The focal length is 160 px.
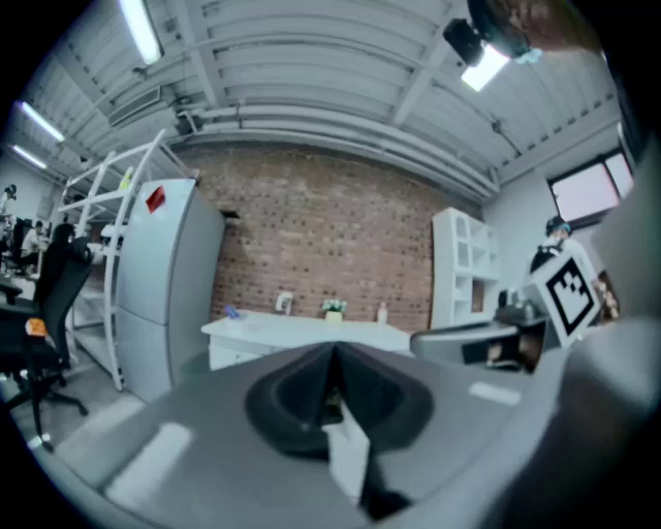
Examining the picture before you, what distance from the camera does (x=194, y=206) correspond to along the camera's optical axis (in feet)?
2.416

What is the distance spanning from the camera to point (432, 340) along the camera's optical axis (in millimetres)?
126

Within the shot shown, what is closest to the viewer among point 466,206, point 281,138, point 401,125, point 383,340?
point 383,340

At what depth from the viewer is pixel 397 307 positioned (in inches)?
55.21

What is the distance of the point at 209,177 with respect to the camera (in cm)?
125.3

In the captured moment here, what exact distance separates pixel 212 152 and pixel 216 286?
1531 mm

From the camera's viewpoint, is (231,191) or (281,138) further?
(281,138)

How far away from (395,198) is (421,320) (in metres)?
1.336

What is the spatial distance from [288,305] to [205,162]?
71.20 inches

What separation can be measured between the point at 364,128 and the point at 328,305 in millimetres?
1736

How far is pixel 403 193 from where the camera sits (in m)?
1.600

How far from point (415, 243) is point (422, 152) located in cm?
106.9

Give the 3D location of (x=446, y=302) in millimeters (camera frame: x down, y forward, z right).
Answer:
(362, 1262, 1093)

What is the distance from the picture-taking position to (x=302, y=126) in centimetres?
123.1

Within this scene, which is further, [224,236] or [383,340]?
[224,236]

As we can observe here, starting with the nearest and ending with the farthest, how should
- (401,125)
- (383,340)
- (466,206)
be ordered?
(383,340) → (401,125) → (466,206)

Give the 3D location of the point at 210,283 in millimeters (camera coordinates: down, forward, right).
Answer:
(154, 1047, -961)

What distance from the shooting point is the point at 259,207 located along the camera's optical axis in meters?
1.305

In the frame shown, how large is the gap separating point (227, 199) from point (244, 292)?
896mm

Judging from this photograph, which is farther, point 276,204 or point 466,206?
point 466,206

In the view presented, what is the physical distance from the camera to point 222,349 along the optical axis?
0.627m

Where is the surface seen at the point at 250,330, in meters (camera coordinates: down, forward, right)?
(0.351, 0.738, -0.431)

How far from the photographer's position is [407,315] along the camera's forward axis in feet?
4.629
